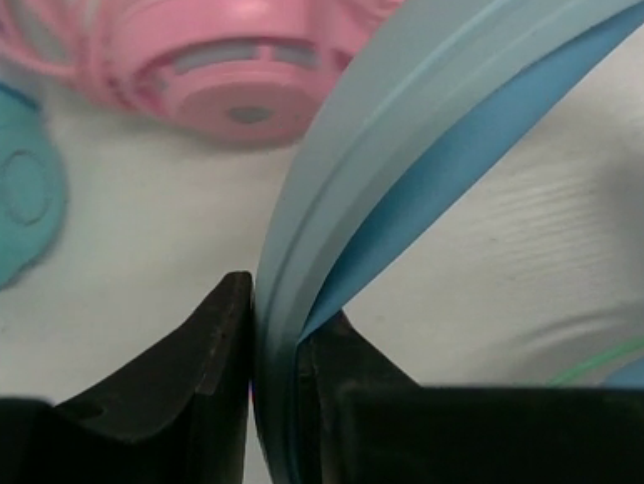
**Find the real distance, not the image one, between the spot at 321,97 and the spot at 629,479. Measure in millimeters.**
213 millimeters

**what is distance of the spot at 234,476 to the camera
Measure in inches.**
4.5 inches

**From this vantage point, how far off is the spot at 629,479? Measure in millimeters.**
33 millimeters

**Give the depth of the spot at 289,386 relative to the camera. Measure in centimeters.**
11.8 centimeters

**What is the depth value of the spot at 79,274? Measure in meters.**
0.323 meters

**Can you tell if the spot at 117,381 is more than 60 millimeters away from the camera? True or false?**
true

